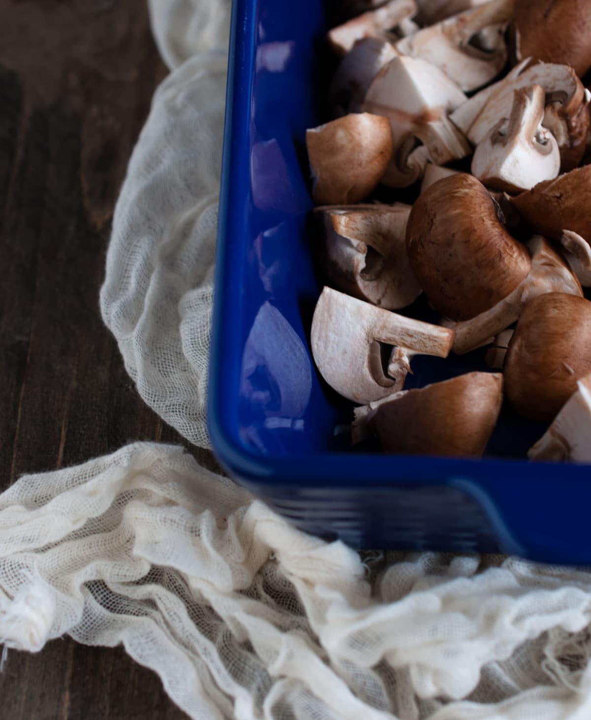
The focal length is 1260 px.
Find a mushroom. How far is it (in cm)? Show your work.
Location: (435, 417)
Opposite edges: (351, 432), (501, 404)
Apparent size = sqrt((501 - 351)^2 + (432 - 404)^2) = 153 px
Physical size ≈ 4.2 cm
Depth = focal length * physical size / apparent size = 1260 * 4.2 / 153 = 34.6 cm
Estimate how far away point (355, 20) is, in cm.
44.3
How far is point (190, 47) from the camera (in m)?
0.490
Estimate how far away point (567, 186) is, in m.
0.367
